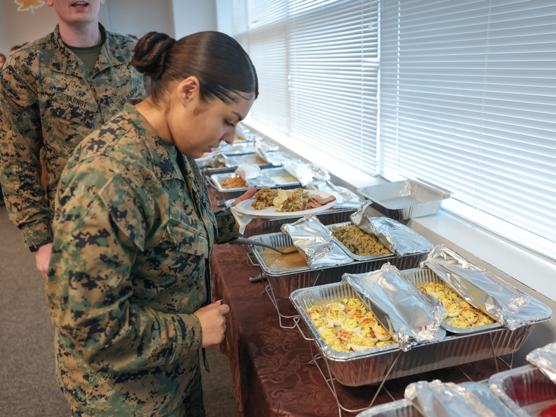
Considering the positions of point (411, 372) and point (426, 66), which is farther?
point (426, 66)

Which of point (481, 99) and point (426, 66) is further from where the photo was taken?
point (426, 66)

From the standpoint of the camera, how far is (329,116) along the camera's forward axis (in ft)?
8.09

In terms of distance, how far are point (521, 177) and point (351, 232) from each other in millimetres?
469

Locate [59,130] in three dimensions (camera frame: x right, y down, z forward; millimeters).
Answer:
(-628, -225, 1342)

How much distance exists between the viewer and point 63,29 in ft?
4.37

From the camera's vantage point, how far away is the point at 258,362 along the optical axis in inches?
38.4

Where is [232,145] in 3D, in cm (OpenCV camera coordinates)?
(-27, -37, 280)

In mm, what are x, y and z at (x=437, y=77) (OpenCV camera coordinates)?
(517, -424, 1513)

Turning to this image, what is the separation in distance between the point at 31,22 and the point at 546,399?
557 centimetres

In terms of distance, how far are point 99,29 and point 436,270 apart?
1189 millimetres

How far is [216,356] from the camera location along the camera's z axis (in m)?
2.08

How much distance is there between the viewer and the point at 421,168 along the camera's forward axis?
1.71 meters

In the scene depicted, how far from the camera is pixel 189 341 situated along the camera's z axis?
76cm

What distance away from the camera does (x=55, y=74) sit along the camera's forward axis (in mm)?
1315

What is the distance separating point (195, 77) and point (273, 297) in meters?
0.69

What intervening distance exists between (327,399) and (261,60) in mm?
3278

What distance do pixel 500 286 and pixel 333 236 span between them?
1.44 ft

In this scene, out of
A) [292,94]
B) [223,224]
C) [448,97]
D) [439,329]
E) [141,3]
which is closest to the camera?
[439,329]

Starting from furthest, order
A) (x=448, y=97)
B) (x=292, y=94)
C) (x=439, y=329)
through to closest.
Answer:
(x=292, y=94)
(x=448, y=97)
(x=439, y=329)

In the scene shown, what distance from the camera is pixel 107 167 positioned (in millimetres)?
646

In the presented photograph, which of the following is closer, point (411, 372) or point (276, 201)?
point (411, 372)

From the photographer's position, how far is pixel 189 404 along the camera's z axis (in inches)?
40.7
